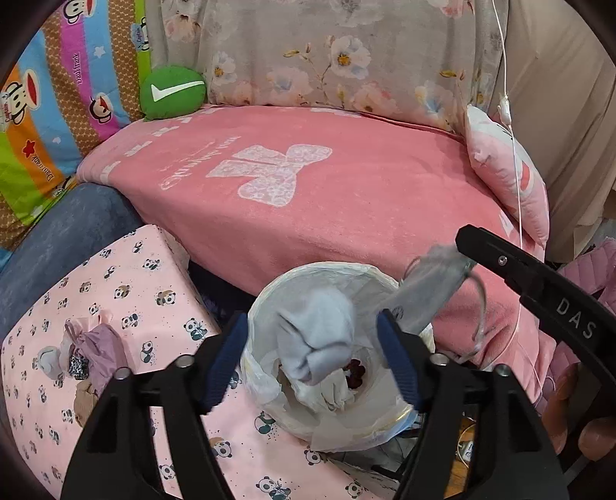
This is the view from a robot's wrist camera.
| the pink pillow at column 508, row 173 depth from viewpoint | 40.2 cm |
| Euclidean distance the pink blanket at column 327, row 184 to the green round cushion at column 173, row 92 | 99.0 cm |
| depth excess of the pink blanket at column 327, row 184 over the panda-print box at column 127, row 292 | 14.4 cm |
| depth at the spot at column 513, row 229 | 48.6 cm |
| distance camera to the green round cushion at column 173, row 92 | 78.2 cm |
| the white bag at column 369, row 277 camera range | 34.6 cm |
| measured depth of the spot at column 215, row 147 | 56.6 cm |
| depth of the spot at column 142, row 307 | 29.0 cm |
